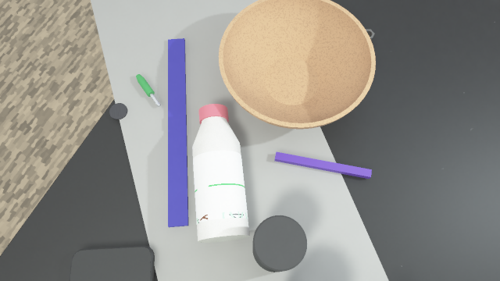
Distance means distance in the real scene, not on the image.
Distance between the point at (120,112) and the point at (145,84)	0.041 m
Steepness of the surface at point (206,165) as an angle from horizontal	22 degrees
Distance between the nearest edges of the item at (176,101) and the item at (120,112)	0.046 m
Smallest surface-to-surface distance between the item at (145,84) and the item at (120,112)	0.026 m
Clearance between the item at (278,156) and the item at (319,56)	0.031 m
